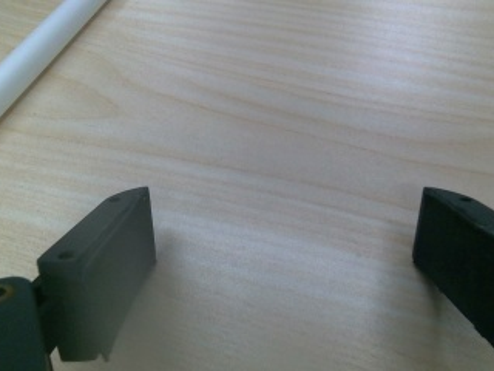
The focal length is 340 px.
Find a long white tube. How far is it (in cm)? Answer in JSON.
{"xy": [11, 73], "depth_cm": 13.6}
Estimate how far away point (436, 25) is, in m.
0.159
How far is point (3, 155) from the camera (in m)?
0.126
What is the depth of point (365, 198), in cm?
11.8
